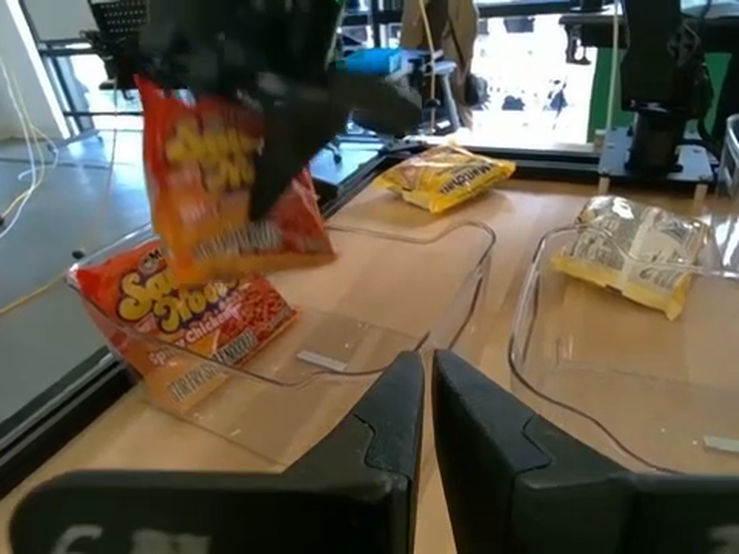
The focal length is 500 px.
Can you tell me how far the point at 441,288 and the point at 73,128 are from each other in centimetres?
493.6

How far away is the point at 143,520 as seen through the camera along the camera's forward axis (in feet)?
0.117

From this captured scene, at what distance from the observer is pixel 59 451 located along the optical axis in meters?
0.336

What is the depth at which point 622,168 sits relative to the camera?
0.634 metres

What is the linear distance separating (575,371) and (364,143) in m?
0.586

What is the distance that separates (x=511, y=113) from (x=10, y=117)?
4.285 meters

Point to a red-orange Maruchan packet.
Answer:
[227, 176]

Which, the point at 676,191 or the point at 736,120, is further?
the point at 676,191

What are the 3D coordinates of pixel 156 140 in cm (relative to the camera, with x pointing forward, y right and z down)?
(27.3, -11.6, -7.4)

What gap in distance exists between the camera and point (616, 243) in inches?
16.93

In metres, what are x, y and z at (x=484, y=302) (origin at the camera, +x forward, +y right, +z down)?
(0.441, 0.102, 0.023)

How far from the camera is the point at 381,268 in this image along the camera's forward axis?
50.8 centimetres

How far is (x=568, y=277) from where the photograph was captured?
1.515 feet

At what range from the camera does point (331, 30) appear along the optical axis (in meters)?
0.275

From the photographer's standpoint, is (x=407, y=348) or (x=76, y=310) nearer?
(x=407, y=348)

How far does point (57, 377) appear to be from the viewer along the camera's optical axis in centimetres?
183.5

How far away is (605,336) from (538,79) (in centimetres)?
319.3

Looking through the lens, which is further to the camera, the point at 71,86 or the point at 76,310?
the point at 71,86
